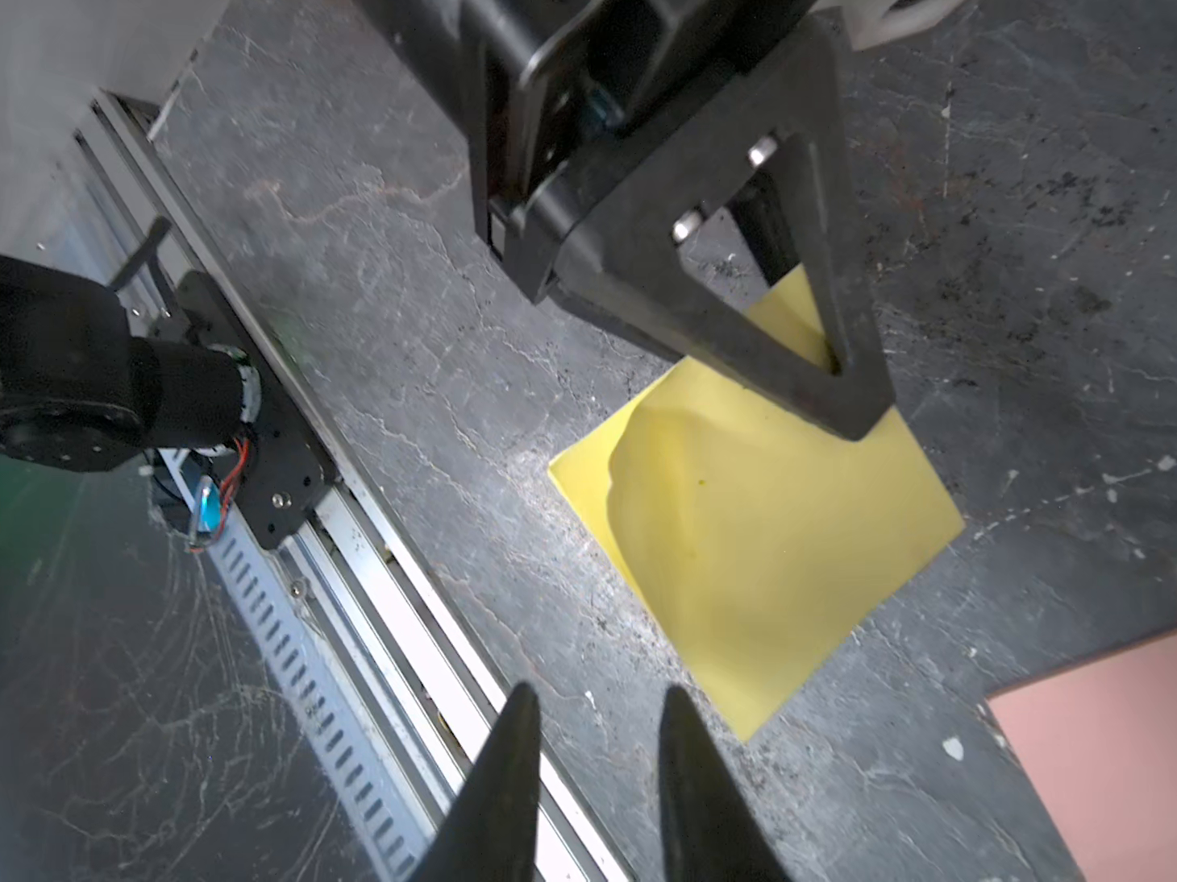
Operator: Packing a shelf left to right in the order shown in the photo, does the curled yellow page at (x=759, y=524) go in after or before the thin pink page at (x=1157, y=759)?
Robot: before
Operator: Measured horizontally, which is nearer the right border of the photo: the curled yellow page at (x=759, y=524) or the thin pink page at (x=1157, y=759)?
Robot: the thin pink page
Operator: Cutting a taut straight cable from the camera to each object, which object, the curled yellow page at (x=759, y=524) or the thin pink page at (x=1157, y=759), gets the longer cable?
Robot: the thin pink page
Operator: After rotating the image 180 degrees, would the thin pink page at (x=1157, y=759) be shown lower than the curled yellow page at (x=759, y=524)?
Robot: no
